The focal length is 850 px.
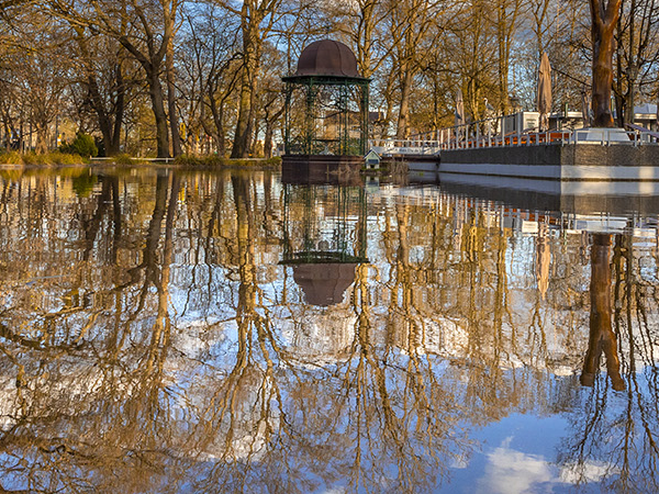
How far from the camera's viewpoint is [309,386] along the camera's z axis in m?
3.34

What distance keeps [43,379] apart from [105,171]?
3027cm

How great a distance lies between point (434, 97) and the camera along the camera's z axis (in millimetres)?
44317

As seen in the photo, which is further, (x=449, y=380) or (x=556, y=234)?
(x=556, y=234)

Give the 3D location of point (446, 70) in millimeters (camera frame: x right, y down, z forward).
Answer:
(5167, -7785, 36238)

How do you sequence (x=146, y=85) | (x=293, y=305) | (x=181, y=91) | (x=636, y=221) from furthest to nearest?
(x=181, y=91) → (x=146, y=85) → (x=636, y=221) → (x=293, y=305)

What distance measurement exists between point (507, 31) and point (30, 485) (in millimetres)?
38242

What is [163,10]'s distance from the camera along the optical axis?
1326 inches

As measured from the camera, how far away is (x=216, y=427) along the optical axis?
9.37 ft

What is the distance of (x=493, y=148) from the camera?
86.1 ft

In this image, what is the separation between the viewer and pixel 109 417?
2912mm

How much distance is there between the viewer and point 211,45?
4897cm

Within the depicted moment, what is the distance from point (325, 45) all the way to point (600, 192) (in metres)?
12.3

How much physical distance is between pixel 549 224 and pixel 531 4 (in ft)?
103

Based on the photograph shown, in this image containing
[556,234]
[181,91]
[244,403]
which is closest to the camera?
[244,403]

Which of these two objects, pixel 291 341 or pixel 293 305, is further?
pixel 293 305

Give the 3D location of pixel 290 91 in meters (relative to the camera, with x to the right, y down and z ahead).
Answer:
(-1.27, -5.35, 28.60)

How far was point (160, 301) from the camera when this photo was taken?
5.00 meters

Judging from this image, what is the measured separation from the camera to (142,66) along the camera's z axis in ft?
131

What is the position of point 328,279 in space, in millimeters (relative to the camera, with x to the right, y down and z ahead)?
(13, 201, 5960)

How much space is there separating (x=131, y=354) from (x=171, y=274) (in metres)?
2.29

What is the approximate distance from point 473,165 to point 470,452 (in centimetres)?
2711

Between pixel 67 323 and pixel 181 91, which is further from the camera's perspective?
pixel 181 91
